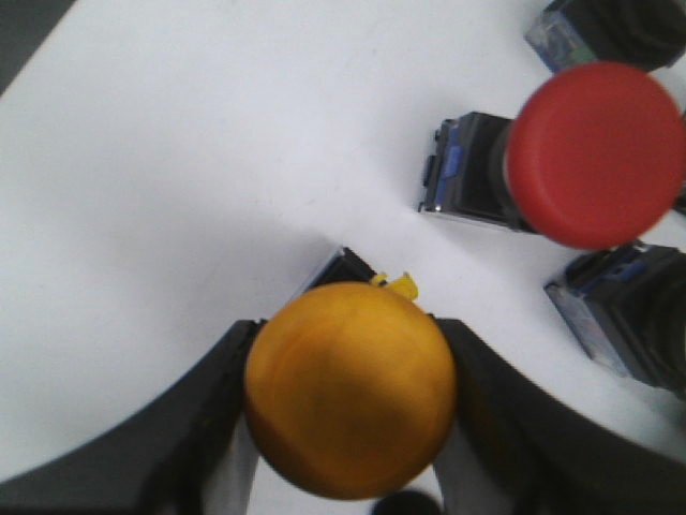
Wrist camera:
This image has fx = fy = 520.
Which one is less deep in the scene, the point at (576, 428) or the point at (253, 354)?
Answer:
The point at (576, 428).
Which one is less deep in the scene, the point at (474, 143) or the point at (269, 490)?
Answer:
The point at (474, 143).
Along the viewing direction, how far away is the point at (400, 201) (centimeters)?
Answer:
Approx. 17.7 centimetres.
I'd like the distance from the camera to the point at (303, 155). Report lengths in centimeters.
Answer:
Approx. 17.3 centimetres.
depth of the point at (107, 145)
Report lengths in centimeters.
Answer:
Approx. 16.6 centimetres.
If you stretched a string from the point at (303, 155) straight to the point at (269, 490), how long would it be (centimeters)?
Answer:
Approx. 11.3 centimetres.
